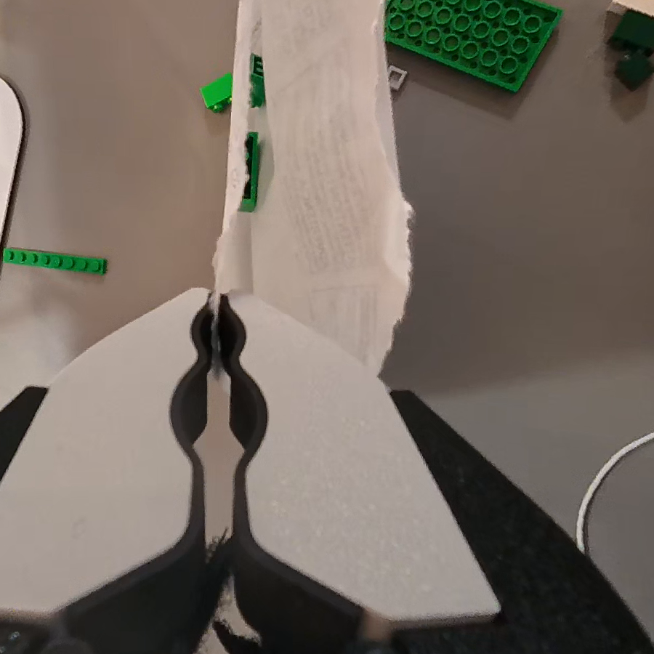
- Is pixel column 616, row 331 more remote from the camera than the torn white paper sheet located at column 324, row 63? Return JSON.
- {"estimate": true}
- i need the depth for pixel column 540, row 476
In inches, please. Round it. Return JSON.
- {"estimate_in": 11}
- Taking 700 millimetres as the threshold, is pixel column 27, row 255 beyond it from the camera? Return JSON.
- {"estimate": false}
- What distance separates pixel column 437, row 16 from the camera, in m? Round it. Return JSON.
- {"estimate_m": 0.25}
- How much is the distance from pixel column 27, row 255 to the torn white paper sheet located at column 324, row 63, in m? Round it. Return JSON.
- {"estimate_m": 0.24}
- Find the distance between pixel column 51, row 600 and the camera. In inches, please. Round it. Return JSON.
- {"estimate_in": 2}
